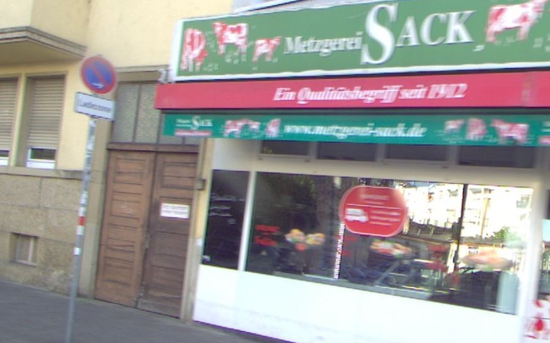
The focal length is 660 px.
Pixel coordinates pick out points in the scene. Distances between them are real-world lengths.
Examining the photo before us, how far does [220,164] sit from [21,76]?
5.62 meters

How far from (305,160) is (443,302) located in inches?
102

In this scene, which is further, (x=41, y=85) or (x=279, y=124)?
(x=41, y=85)

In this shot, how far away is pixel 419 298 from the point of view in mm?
7566

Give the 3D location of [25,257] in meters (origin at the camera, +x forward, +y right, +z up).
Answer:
(12.94, -4.51, -1.57)

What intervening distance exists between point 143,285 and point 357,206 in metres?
4.27

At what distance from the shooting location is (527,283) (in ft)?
22.0

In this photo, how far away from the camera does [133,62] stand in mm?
11545

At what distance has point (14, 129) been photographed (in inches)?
531

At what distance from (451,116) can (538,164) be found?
50.4 inches

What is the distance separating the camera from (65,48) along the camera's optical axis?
12141 mm

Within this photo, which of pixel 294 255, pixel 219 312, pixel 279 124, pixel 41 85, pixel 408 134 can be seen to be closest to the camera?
pixel 408 134

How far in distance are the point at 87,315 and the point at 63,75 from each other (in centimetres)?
467

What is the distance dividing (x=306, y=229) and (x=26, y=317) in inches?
160

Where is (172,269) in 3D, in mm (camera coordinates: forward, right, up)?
(10581, -1565, -1490)

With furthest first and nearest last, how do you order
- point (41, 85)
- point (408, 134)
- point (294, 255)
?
point (41, 85) > point (294, 255) > point (408, 134)

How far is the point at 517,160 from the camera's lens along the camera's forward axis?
7108 mm

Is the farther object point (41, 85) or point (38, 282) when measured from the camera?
point (41, 85)

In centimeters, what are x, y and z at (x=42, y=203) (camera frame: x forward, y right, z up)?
(1255, -405, -60)

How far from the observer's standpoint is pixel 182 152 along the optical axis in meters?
10.7

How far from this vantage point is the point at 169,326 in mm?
9658

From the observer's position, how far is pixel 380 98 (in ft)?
22.8

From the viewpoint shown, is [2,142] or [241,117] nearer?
[241,117]
